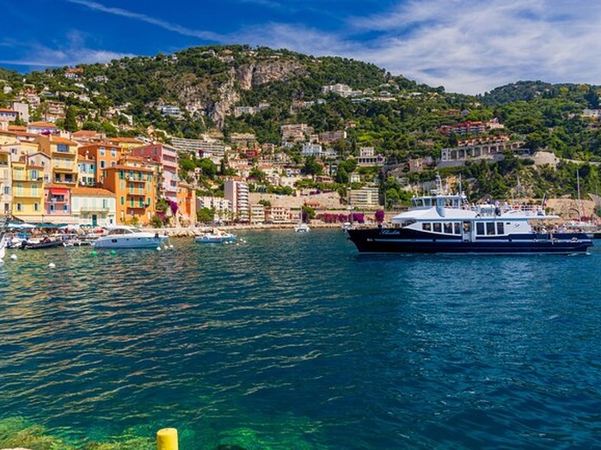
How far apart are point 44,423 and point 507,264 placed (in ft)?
97.9

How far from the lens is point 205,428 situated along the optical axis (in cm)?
733

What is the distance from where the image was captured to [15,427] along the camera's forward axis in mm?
7183

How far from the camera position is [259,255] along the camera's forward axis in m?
38.7

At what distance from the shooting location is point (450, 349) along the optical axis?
11.6 m

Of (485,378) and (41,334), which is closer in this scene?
(485,378)

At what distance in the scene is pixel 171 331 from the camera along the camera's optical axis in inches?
520

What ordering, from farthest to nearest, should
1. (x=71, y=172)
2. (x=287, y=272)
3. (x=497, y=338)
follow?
(x=71, y=172)
(x=287, y=272)
(x=497, y=338)

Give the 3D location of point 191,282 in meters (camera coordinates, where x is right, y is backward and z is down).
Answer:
(-5.32, -22.88, 2.82)

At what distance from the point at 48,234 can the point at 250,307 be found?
44734 mm

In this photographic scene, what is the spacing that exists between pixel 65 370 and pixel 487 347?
32.0 ft

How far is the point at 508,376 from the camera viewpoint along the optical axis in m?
9.76

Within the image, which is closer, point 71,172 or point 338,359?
point 338,359

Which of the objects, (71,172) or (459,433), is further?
(71,172)

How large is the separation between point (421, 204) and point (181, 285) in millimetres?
23308

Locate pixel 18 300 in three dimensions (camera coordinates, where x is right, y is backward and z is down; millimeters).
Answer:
(-10859, -17827, 2900)

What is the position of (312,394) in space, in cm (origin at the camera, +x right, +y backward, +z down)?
(22, -875, 312)

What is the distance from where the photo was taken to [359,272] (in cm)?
2661

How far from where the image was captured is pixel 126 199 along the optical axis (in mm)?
65782

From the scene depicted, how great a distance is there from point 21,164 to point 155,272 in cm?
3911

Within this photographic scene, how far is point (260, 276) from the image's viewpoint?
25.7 meters

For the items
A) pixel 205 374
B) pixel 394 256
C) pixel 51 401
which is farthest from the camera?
pixel 394 256

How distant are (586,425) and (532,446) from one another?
1337 millimetres
